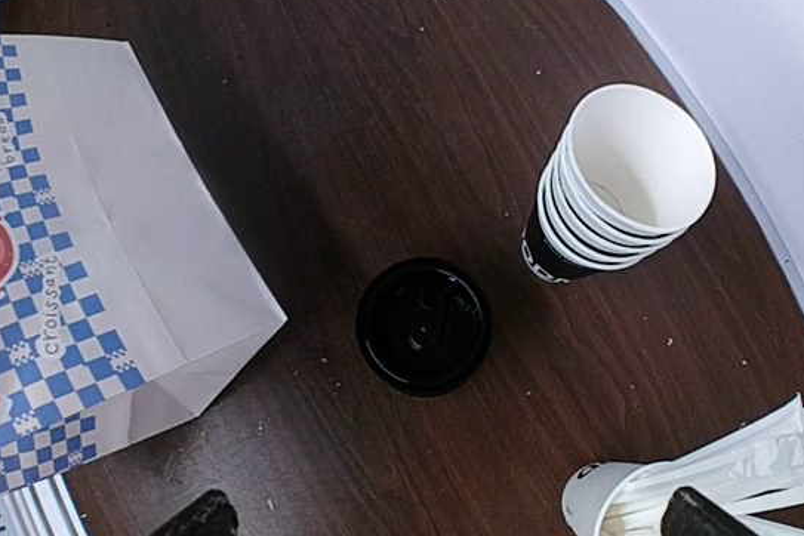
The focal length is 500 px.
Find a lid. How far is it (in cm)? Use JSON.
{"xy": [424, 316], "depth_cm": 34.0}
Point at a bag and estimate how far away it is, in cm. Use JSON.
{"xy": [117, 304], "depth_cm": 22.4}
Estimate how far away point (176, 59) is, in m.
0.44
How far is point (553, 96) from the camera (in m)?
0.46
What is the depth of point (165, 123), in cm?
33.5
